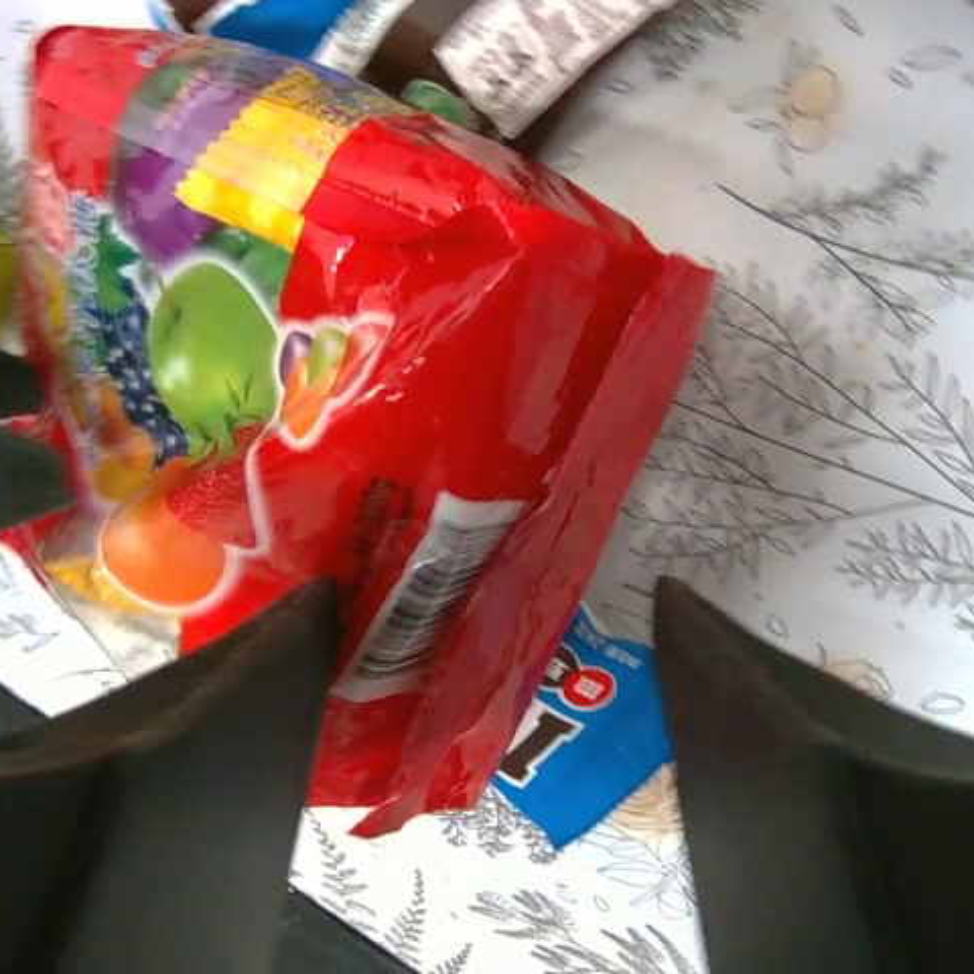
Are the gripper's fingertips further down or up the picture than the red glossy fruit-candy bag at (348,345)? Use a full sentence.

The gripper's fingertips are further down in the picture.

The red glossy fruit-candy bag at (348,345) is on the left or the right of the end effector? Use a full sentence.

To bring the tool in line with the red glossy fruit-candy bag at (348,345), nudge it left.

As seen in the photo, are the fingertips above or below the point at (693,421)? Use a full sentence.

The fingertips appear below the point at (693,421) in the photo.

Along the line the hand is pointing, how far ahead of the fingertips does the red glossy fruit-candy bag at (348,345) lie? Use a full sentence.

To be level with the red glossy fruit-candy bag at (348,345), the gripper must still advance 21 mm.

